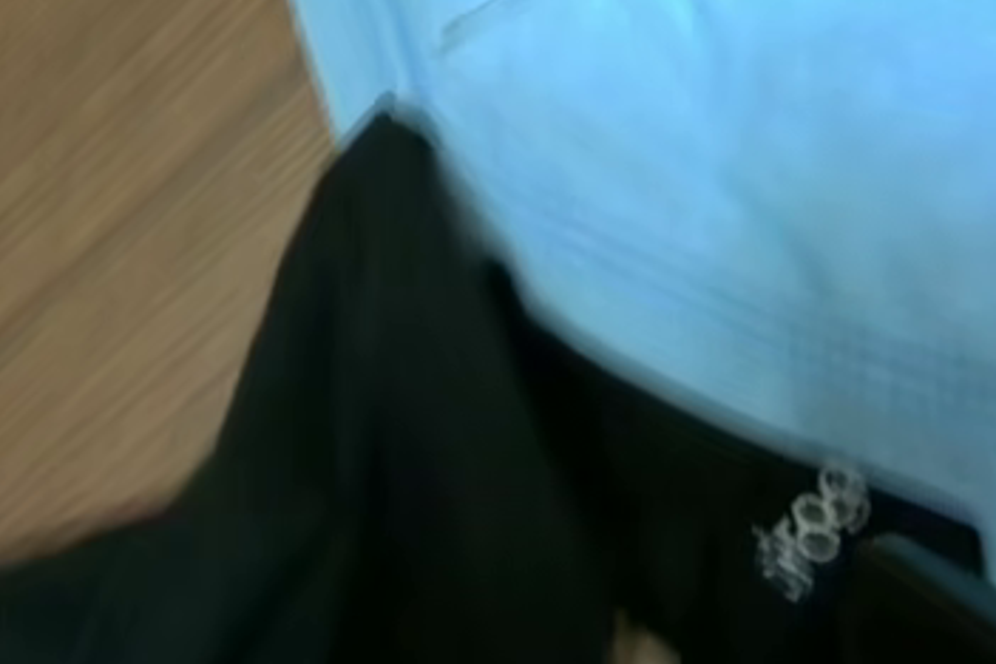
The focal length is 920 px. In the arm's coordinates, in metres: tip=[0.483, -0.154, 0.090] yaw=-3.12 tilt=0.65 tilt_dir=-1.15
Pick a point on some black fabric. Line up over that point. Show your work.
Black fabric: at (455, 498)
Where the gripper would land: (538, 504)
Offset right in the picture ≈ -0.017 m
Offset up in the picture ≈ 0.000 m
Picture right, in the arm's axes = (cos(yaw), sin(yaw)) = (cos(-3.12), sin(-3.12)) = (-1.000, -0.022)
Picture up, in the arm's axes = (-sin(yaw), cos(yaw)) = (0.022, -1.000)
Move = offset right * picture right + offset up * picture up = -0.017 * (-1.000, -0.022) + 0.000 * (0.022, -1.000) = (0.017, 0.000) m
Target = tip + move = (0.483, -0.154) + (0.017, 0.000) = (0.500, -0.154) m
Length of the move = sqrt(0.017^2 + 0.000^2) = 0.017 m
Lined up before moving (within 0.02 m)? 0.017 < 0.02, so yes
